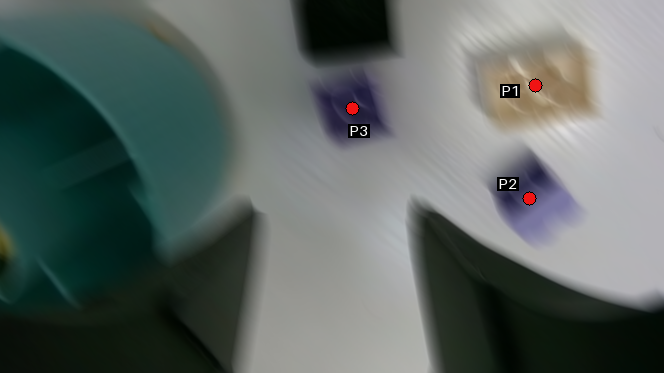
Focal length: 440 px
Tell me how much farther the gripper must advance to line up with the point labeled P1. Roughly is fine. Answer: roughly 73 millimetres
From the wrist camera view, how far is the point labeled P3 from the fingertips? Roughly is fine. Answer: roughly 83 millimetres
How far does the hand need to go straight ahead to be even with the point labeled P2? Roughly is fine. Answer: roughly 41 millimetres
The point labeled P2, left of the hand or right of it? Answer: right
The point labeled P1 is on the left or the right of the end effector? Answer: right
